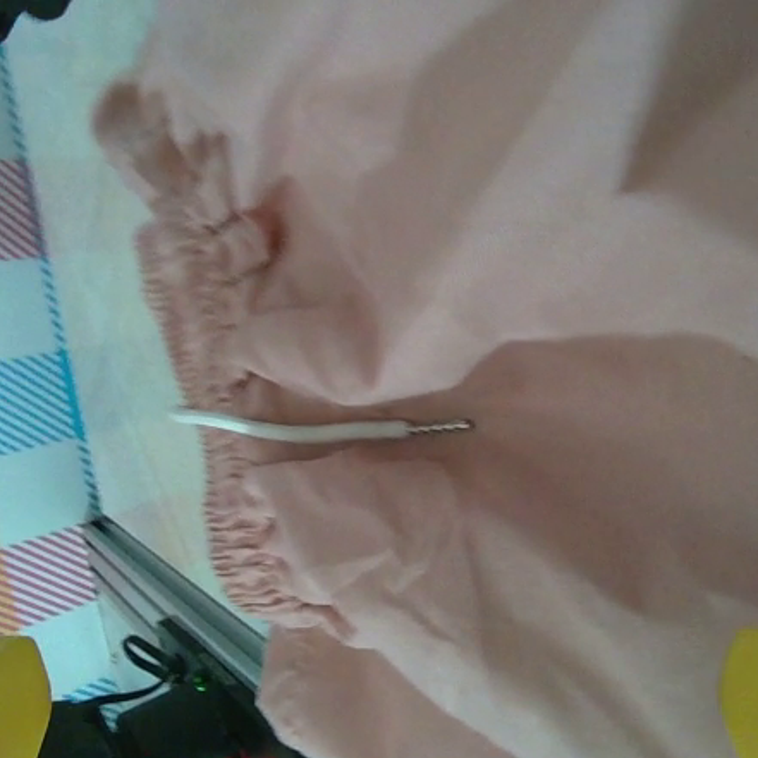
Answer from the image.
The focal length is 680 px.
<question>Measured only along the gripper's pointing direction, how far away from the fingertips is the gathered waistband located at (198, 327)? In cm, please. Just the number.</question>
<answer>14.7</answer>
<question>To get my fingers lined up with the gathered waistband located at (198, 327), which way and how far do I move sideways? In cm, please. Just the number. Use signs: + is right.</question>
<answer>-5.9</answer>
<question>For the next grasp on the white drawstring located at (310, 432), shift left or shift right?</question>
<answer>left</answer>
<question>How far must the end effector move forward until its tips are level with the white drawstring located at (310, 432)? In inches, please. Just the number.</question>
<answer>4.1</answer>
